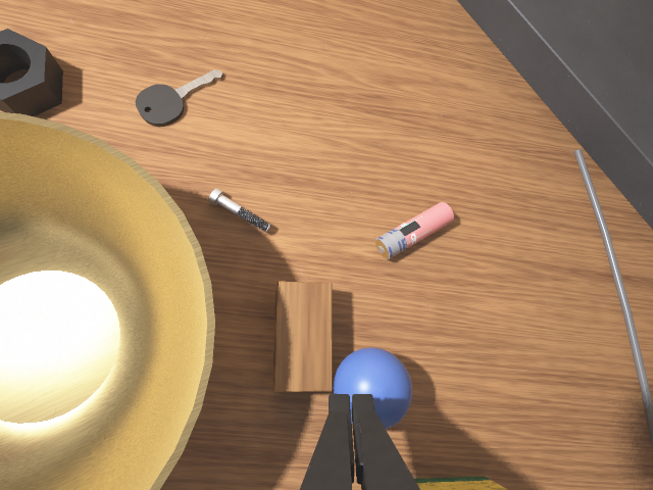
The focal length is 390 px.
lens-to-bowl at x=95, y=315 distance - 20.2cm
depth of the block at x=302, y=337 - 20.0cm
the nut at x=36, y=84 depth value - 21.0cm
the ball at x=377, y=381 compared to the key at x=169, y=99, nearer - the ball
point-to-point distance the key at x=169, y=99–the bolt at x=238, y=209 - 8.3cm
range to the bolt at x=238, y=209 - 22.5cm
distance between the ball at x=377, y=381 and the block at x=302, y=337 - 4.3cm
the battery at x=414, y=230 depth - 23.3cm
